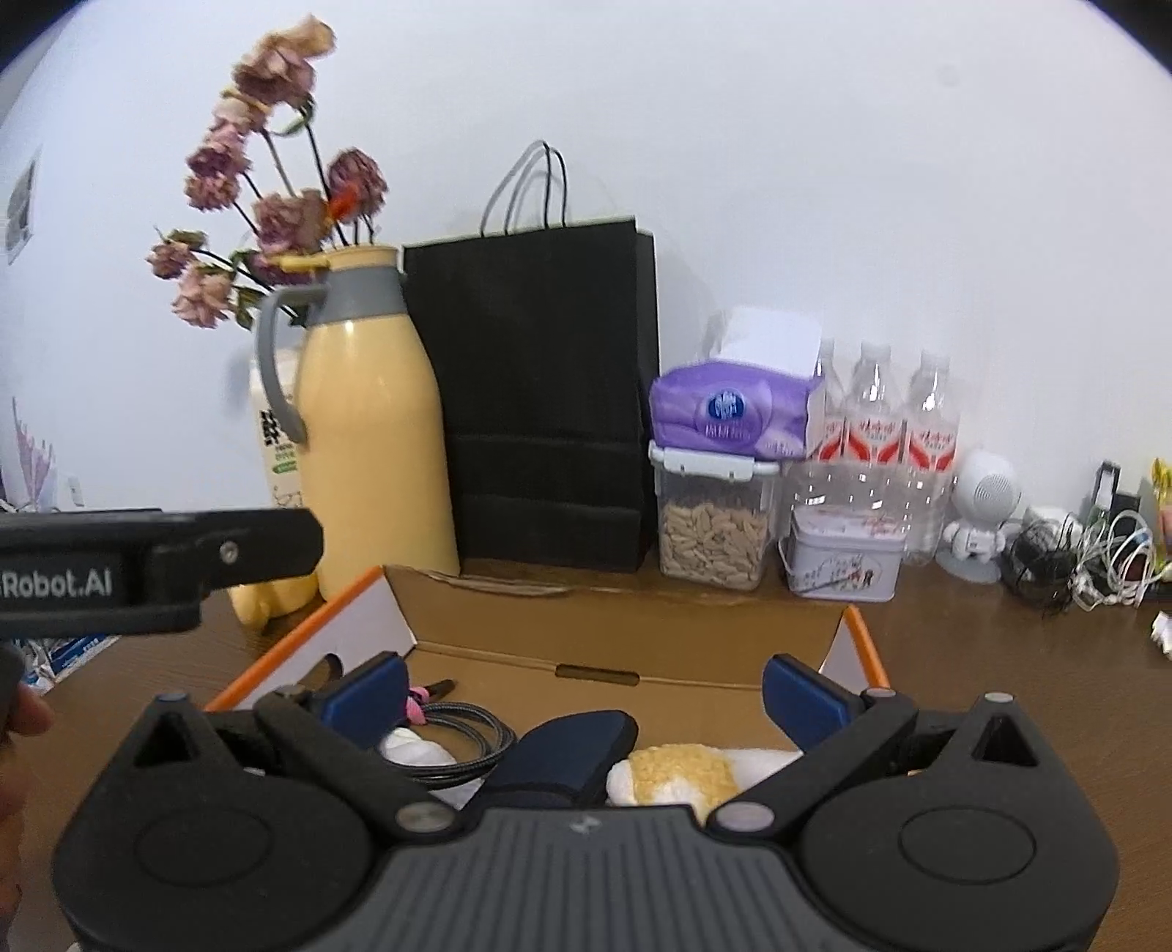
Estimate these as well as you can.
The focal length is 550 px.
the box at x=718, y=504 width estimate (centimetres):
10.3
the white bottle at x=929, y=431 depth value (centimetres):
45.4
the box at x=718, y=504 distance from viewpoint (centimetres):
45.8
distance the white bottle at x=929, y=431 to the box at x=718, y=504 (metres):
0.236
